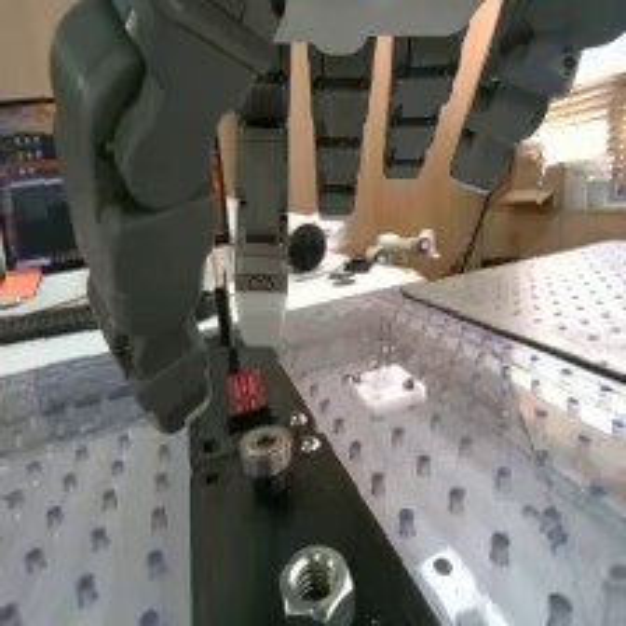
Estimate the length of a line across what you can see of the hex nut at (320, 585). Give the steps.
True span ~ 2.0 cm
Edge pixels: (280, 585), (353, 585)
Span in the image = 353 - 280 = 73 px
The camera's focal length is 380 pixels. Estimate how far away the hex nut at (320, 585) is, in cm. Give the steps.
Depth = focal length * true span / span in the image = 380 * 2.0 / 73 = 10.4 cm
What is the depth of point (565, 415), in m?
0.207
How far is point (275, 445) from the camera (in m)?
0.166
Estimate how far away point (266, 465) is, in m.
0.161
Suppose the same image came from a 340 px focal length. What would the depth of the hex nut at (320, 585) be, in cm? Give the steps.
Depth = focal length * true span / span in the image = 340 * 2.0 / 73 = 9.3 cm
